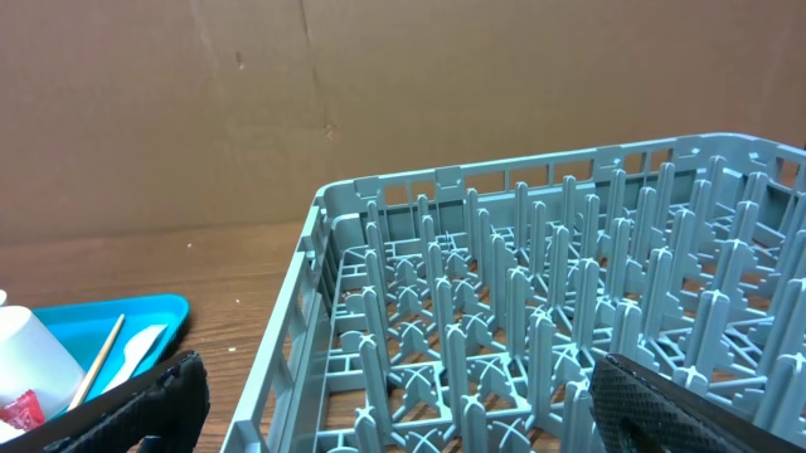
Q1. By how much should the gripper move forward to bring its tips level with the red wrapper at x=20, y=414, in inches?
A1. 5.6 in ahead.

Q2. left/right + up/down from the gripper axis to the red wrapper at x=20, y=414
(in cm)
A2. The sideways and vertical offset from the gripper's axis to the red wrapper at x=20, y=414 is 28.3 cm left and 18.3 cm down.

